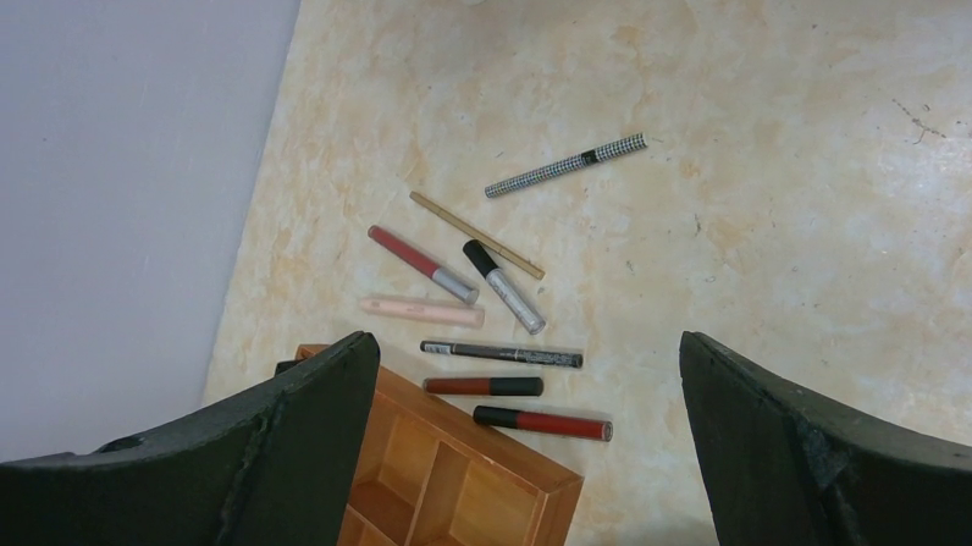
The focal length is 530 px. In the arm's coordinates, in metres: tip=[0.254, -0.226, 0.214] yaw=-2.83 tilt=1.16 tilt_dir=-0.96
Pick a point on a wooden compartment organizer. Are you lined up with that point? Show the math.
Wooden compartment organizer: pixel (462, 498)
Where the gripper would land if lowered straight down: (715, 365)
Gap right in the picture ≈ -0.186 m
Gap up in the picture ≈ -0.095 m
Picture right, in the arm's axes = (cos(yaw), sin(yaw)) = (cos(-2.83), sin(-2.83)) = (-0.952, -0.307)
Picture up, in the arm's axes = (-sin(yaw), cos(yaw)) = (0.307, -0.952)
Move = gap right × picture right + gap up × picture up = -0.186 × (-0.952, -0.307) + (-0.095) × (0.307, -0.952) = (0.148, 0.148) m
Goal = tip + move = (0.254, -0.226) + (0.148, 0.148) = (0.402, -0.078) m
Distance to move = √(0.148² + 0.148²) = 0.209 m
Lined up (within 0.02 m)? 0.209 ≥ 0.02, so no
